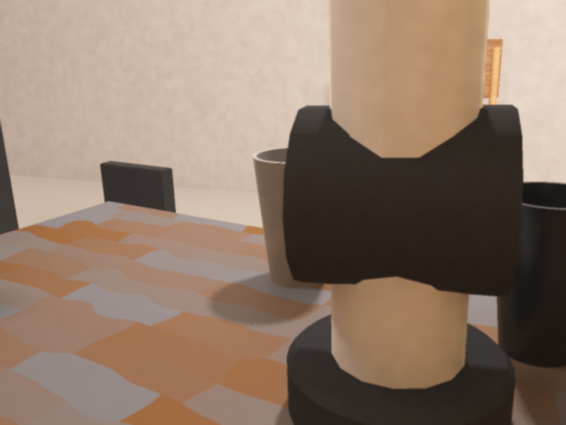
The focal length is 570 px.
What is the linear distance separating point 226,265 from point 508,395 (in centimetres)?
30.7

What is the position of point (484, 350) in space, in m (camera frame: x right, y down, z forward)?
(0.109, 0.075, 0.308)

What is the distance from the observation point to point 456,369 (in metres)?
0.286

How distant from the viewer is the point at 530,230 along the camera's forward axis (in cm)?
32.7

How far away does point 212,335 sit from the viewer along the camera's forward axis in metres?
0.405

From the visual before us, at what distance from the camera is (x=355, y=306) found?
277 mm

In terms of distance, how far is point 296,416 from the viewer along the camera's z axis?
0.295 metres

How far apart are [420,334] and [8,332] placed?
0.308 meters

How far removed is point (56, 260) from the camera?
55.8 centimetres

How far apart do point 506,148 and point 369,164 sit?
0.056 meters

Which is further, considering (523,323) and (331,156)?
(523,323)

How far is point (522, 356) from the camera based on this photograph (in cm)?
35.7

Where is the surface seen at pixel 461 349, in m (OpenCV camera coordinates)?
(0.090, 0.069, 0.287)

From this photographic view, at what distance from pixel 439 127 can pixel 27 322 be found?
1.132ft

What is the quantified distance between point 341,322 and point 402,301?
38mm

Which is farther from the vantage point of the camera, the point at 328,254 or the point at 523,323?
the point at 523,323

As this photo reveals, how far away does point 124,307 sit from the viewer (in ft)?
1.485

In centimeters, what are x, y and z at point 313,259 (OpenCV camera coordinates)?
(1.4, 2.2, 26.1)

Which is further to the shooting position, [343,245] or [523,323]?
[523,323]

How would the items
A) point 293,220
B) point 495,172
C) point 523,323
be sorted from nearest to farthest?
point 495,172
point 293,220
point 523,323

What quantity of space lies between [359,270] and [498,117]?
0.298ft

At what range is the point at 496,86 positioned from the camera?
2.156 metres

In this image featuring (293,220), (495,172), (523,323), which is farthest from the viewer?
(523,323)
